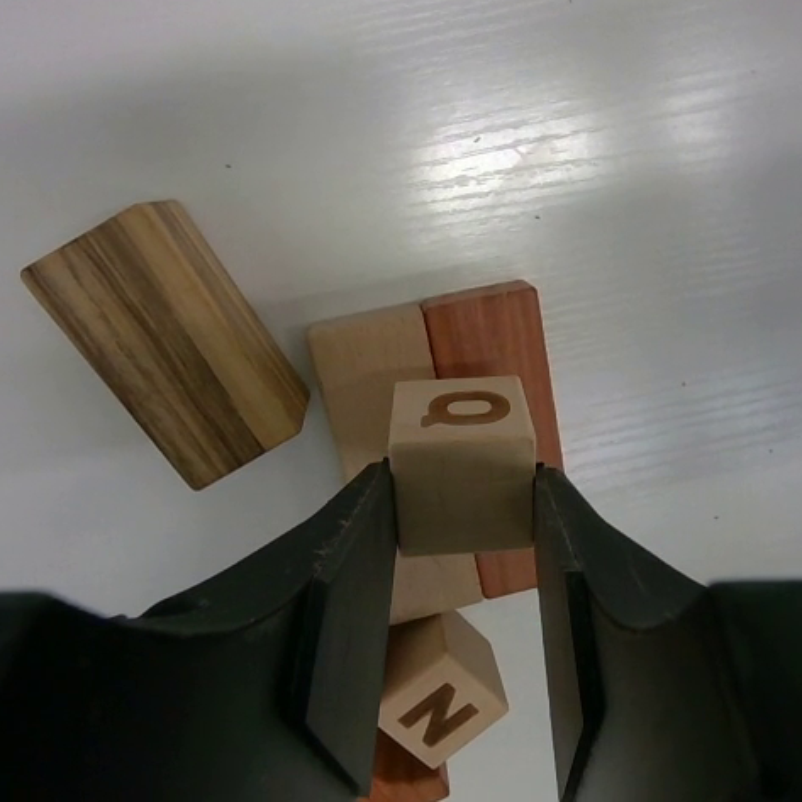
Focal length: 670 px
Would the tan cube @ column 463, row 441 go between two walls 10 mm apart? Nope
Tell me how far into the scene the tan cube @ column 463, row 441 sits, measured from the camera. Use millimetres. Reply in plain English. The tan cube @ column 463, row 441 sits about 134 mm away.
